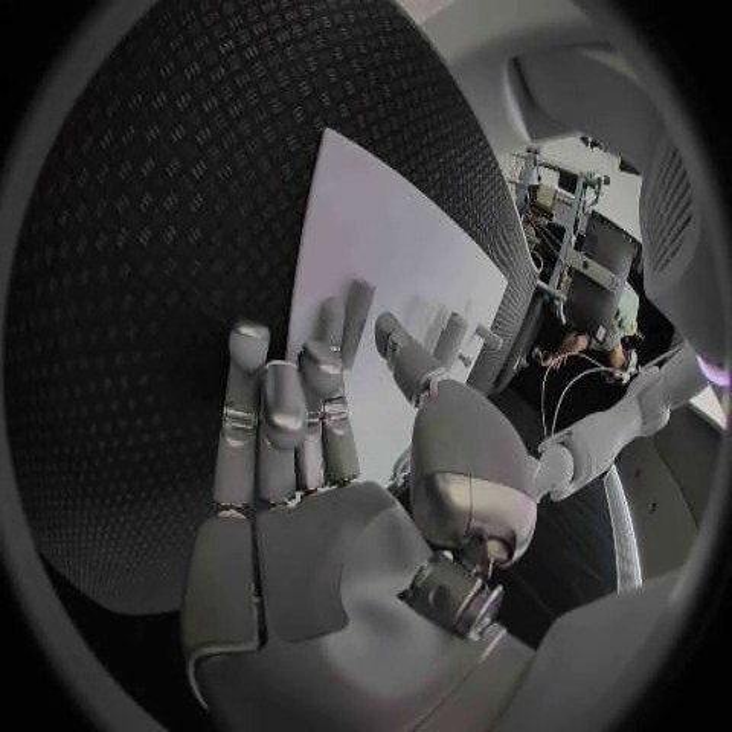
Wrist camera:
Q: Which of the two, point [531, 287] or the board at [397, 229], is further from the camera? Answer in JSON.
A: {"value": "point [531, 287]"}
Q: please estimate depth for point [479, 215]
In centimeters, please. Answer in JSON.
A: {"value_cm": 18.7}
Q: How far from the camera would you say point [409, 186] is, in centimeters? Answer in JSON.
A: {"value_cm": 12.2}
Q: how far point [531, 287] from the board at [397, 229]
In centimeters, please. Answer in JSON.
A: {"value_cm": 67.5}
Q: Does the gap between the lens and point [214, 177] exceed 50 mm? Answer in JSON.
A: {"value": true}
